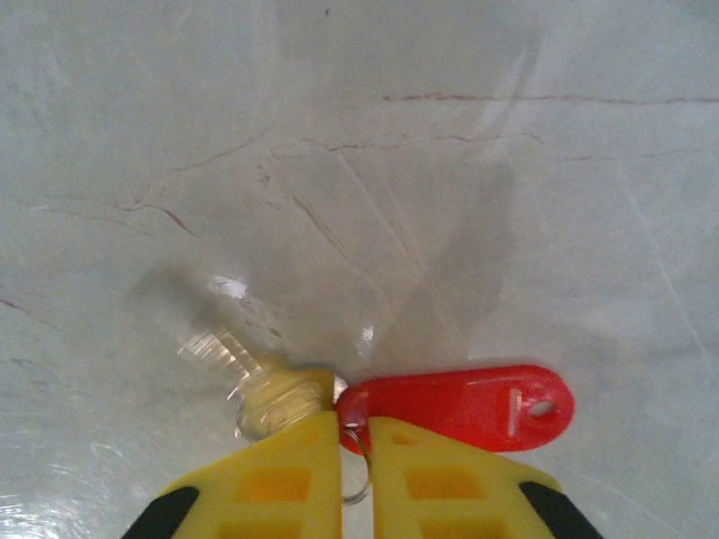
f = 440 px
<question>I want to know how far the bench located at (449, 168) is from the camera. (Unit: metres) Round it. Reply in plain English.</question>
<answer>Somewhere near 0.07 m.</answer>
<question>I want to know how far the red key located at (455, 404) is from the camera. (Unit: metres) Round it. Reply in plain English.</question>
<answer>Somewhere near 0.09 m.</answer>
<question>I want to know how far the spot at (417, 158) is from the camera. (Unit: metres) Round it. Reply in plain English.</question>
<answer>Somewhere near 0.07 m.</answer>
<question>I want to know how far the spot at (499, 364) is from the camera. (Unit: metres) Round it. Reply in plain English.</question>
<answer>Somewhere near 0.09 m.</answer>
